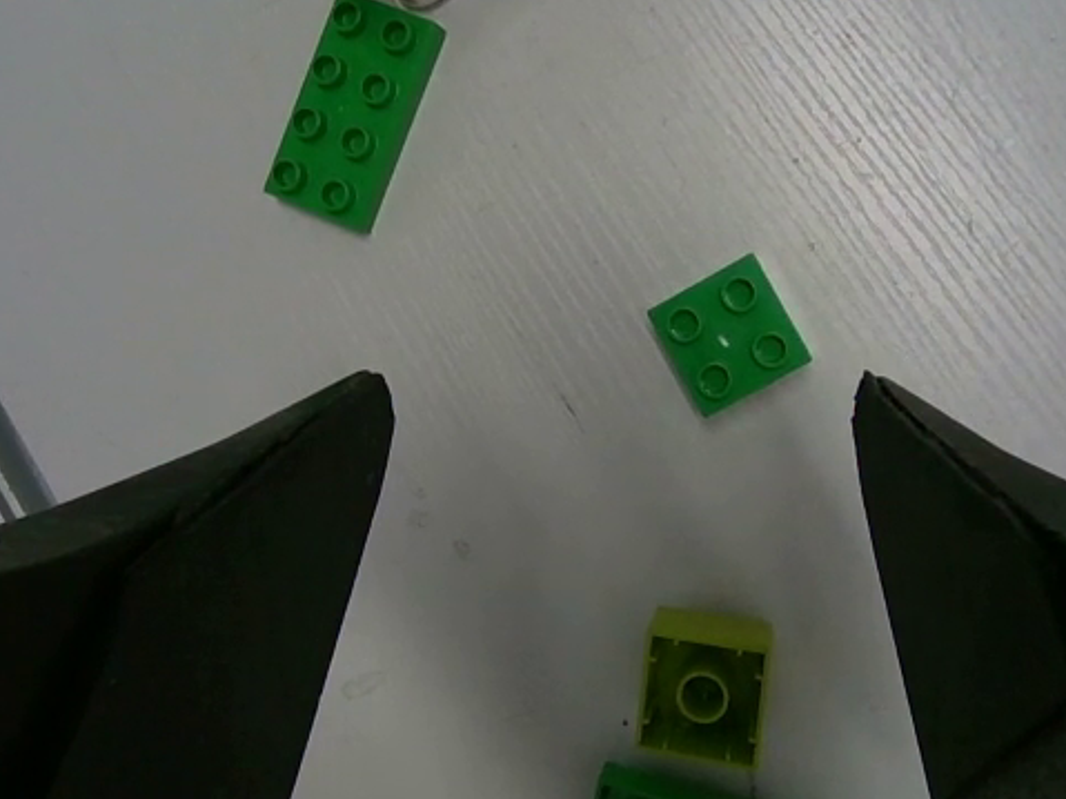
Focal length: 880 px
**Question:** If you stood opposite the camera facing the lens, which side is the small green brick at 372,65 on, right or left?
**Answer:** right

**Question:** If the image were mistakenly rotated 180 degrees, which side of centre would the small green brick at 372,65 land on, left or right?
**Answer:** right

